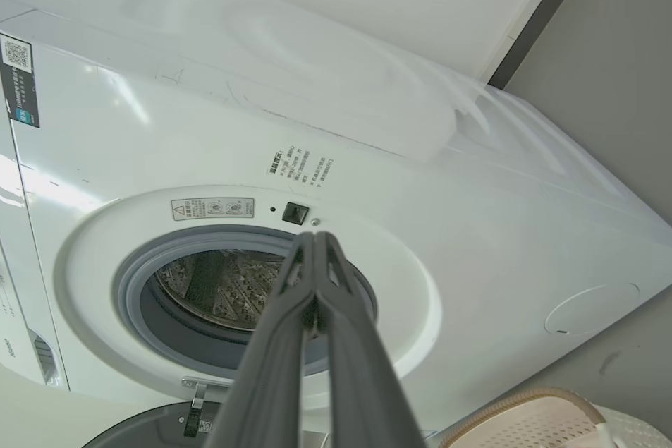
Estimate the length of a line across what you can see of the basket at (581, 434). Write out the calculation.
Physical span: about 25.1 cm
Opposite edges: (449, 434), (662, 434)
Apparent span = 662 - 449 = 213 px
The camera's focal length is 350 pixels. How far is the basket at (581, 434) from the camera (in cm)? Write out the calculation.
Distance = focal length * physical span / apparent span = 350 * 25.1 / 213 = 41.2 cm
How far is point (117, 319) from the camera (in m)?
0.472
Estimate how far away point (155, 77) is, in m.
0.247
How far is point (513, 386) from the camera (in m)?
0.582
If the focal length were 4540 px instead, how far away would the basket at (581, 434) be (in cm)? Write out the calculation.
Distance = focal length * physical span / apparent span = 4540 * 25.1 / 213 = 535.0 cm
